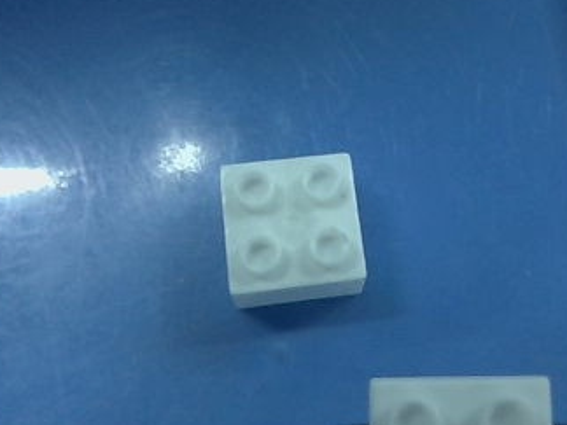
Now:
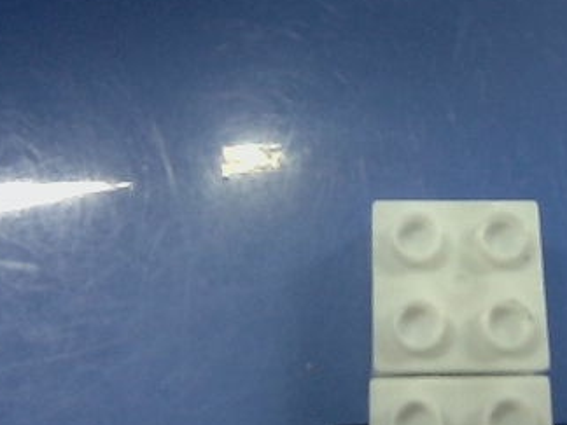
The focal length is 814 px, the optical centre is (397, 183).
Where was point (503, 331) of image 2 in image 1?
[327, 252]
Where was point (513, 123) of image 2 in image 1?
[356, 93]
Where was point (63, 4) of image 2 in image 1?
out of view
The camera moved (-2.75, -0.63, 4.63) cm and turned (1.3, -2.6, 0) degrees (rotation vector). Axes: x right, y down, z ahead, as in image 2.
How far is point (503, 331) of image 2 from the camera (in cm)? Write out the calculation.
Match in image 1: (327, 252)
Lens distortion: small
Corrected for the turn = (327, 252) rotated by (-1.3, 2.6, 0) degrees = (364, 270)
Disparity in x = 364 - 503 = -139 px
Pixels from centre = 364 - 397 = -33 px
Depth = (focal length · move right - pixels from centre · move ahead) / disparity = (814 · (-2.75) - (-33) · 4.63) / (-139) = (-2238.5 - (-152.79)) / (-139) = -2085.71 / (-139) = 15.0 cm
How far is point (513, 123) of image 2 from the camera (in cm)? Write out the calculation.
Match in image 1: (356, 93)
Lens distortion: small
Corrected for the turn = (356, 93) rotated by (-1.3, 2.6, 0) degrees = (393, 112)
Disparity in x = 393 - 513 = -120 px
Pixels from centre = 393 - 397 = -4 px
Depth = (focal length · move right - pixels from centre · move ahead) / disparity = (814 · (-2.75) - (-4) · 4.63) / (-120) = (-2238.5 - (-18.52)) / (-120) = -2219.98 / (-120) = 18.5 cm
